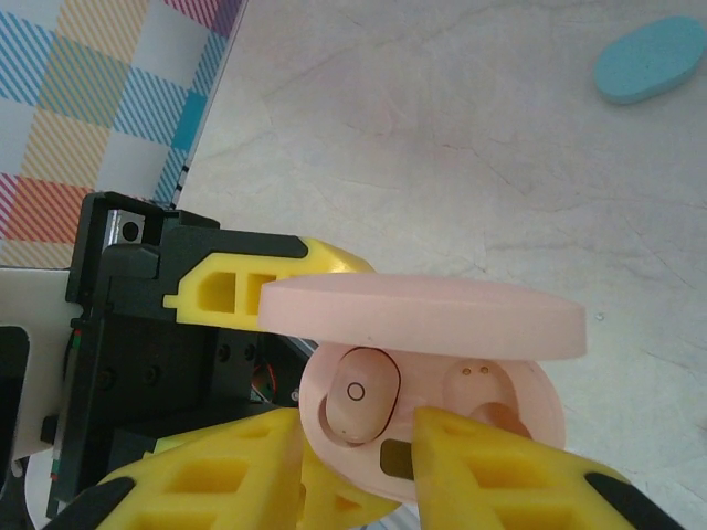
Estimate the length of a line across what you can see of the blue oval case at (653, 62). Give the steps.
Actual size: about 4.4 cm
Edge pixels: (636, 29), (667, 90)
Size in the image = sqrt((667 - 636)^2 + (90 - 29)^2) = 68 px
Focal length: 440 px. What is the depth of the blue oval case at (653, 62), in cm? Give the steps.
Distance = focal length * actual size / size in the image = 440 * 4.4 / 68 = 28.5 cm
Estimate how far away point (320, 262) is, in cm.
10.9
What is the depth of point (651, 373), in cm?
28.3
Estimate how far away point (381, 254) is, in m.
0.409
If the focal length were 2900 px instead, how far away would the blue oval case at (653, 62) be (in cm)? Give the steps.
Distance = focal length * actual size / size in the image = 2900 * 4.4 / 68 = 187.6 cm
